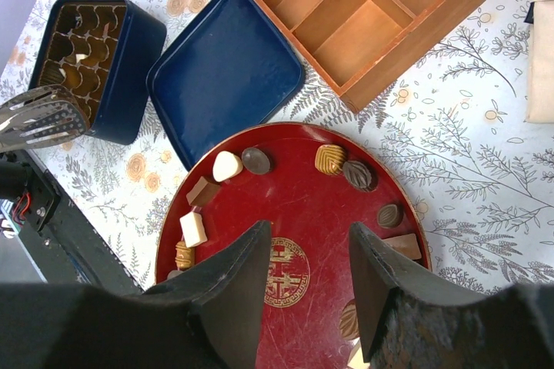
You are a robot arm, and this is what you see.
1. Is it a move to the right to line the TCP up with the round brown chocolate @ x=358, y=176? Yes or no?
Yes
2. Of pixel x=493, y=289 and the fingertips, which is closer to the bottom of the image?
Pixel x=493, y=289
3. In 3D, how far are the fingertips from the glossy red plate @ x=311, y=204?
18.5 cm
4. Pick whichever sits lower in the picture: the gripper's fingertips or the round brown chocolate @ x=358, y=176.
The gripper's fingertips
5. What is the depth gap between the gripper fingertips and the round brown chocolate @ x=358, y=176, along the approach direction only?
12.1 cm
